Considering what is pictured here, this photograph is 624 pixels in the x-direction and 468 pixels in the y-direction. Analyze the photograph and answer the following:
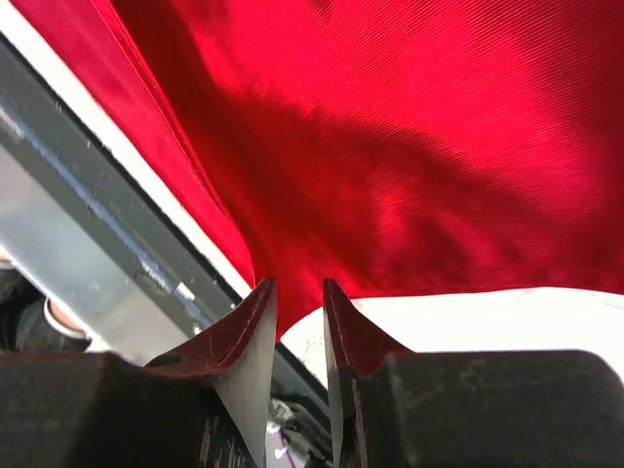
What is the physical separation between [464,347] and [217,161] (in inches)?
5.12

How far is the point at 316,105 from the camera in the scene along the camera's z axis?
0.123 m

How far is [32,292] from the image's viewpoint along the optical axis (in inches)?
31.90

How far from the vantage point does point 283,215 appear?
0.551ft

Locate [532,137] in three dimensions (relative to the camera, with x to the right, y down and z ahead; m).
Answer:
(0.055, -0.025, 0.095)

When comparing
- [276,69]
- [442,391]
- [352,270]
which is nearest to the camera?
[442,391]

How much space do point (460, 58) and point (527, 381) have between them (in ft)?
0.275

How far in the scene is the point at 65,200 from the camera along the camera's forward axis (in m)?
0.305

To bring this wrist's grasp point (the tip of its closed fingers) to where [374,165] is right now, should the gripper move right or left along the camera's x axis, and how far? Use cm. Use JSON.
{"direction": "right", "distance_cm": 2.6}

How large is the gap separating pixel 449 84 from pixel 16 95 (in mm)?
267

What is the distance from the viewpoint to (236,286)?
23.9 cm

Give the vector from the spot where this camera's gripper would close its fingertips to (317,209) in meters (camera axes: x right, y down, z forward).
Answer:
(0.007, -0.030, 0.006)

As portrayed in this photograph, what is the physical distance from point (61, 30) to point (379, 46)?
15.6 cm

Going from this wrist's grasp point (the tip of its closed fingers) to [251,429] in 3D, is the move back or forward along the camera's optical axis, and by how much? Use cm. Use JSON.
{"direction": "back", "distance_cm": 5.7}

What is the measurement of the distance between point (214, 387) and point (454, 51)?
9.0 centimetres

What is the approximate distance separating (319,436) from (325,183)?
0.265m

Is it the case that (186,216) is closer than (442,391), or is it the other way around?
(442,391)

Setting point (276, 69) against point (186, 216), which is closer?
point (276, 69)

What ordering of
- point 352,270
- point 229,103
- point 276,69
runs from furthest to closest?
point 352,270, point 229,103, point 276,69

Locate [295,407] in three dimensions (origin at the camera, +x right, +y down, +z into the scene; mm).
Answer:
(-15, 140, 313)

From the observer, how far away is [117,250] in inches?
12.29

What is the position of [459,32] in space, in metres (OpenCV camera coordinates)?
(0.034, -0.048, 0.089)

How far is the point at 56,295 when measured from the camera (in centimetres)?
62.3

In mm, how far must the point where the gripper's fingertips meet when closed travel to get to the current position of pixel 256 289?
22

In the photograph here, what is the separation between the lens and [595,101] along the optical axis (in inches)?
3.27

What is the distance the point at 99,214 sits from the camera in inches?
11.24

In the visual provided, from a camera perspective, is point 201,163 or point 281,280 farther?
point 281,280
